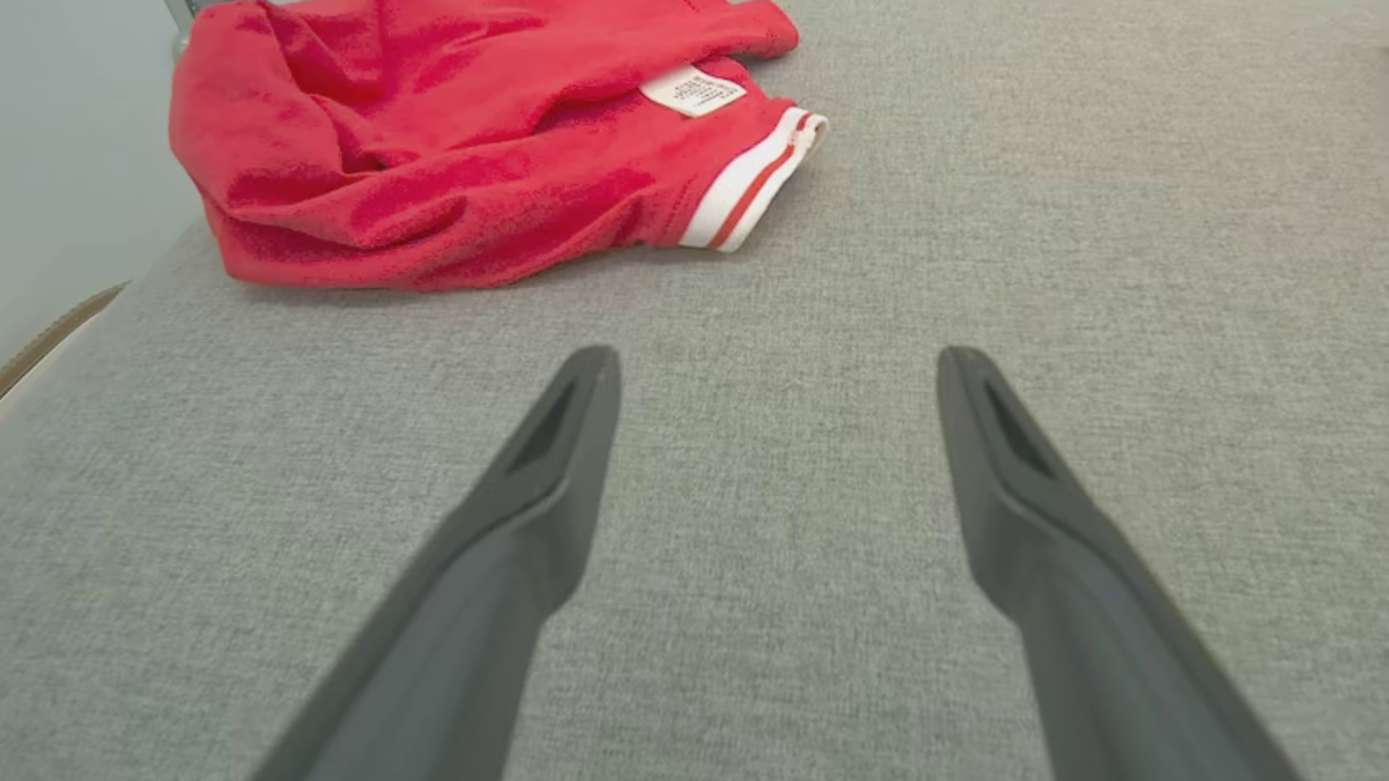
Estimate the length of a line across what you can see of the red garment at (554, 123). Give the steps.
Real size ≈ 19.6 cm
Endpoints: (171, 132), (820, 118)
Size in pixels = sqrt((820 - 171)^2 + (132 - 118)^2) = 649 px
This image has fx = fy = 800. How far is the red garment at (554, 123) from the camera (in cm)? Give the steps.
Distance from the camera = focal length * real size / size in pixels = 800 * 19.6 / 649 = 24.2 cm
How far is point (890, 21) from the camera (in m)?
0.36
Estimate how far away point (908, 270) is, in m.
0.24
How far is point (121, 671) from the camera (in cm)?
17.1
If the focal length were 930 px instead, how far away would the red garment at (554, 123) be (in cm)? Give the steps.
Distance from the camera = focal length * real size / size in pixels = 930 * 19.6 / 649 = 28.1 cm
